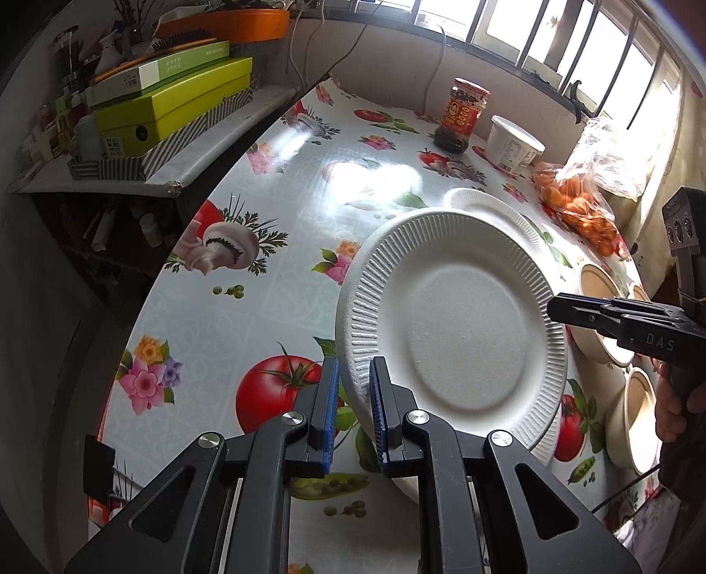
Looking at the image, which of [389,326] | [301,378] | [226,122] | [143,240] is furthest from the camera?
[143,240]

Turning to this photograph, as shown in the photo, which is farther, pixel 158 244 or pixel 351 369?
pixel 158 244

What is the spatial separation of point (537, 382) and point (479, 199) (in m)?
0.243

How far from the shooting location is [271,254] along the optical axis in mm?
217

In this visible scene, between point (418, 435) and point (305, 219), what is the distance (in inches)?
8.52

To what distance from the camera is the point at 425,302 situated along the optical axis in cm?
16.0

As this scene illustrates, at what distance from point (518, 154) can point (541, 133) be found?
29.1cm

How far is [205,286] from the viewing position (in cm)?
19.0

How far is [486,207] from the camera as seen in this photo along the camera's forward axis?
304mm

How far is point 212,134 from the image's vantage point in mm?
331

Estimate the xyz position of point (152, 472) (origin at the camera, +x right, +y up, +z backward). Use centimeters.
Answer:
(-12.8, -11.3, -11.0)

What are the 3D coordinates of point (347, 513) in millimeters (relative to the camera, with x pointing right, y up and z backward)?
(-3, -131, -125)

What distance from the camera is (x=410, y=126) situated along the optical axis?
0.450 m

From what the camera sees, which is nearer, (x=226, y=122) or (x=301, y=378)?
(x=301, y=378)

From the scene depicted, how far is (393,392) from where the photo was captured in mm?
95

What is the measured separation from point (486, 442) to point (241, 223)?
243mm

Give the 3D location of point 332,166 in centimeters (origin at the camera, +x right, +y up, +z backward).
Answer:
(-2.3, 15.8, -30.3)

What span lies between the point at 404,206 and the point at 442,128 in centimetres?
24.1

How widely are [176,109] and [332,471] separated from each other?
43.5 cm

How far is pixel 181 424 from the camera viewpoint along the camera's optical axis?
0.135 metres

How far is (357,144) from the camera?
0.350m

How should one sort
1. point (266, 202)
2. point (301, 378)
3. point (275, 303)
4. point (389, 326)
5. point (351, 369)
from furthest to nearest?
1. point (266, 202)
2. point (275, 303)
3. point (301, 378)
4. point (389, 326)
5. point (351, 369)
